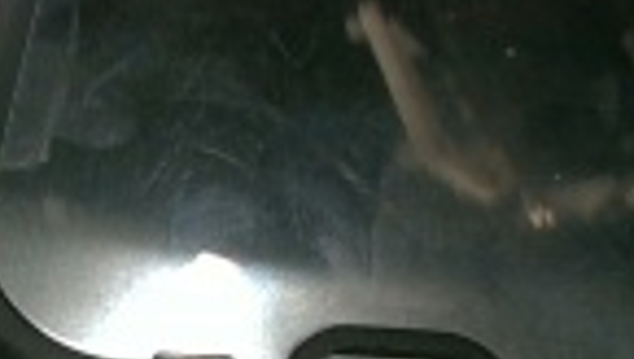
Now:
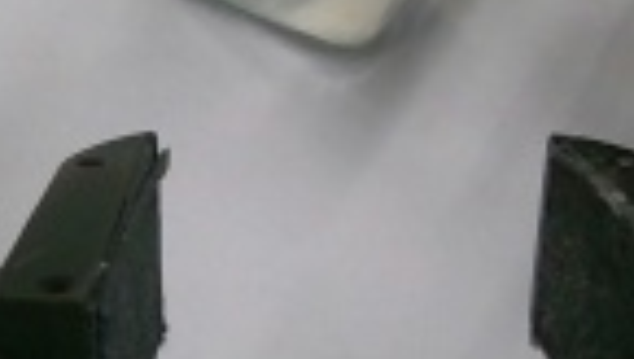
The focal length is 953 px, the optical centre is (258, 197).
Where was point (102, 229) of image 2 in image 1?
on the gripper
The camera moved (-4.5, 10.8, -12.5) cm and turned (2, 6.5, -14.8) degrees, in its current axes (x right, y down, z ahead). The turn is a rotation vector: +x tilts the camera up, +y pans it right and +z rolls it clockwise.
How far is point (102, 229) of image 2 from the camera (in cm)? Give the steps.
In image 1: it moves with the camera, so can't triangulate
Depth: about 8.7 cm
